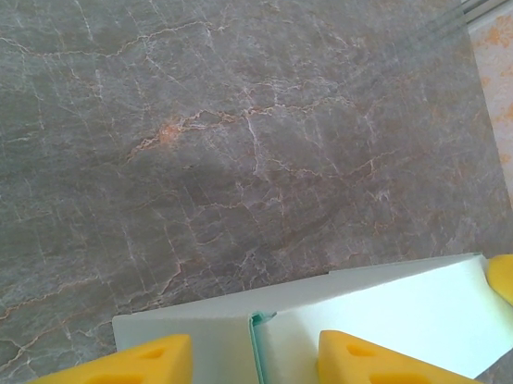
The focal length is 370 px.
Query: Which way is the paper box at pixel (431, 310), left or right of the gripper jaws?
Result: To reach the paper box, the hand has to go right.
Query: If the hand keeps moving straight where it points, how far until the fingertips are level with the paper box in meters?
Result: Measured along the approach axis, the fingertips are short of the paper box by 0.038 m.
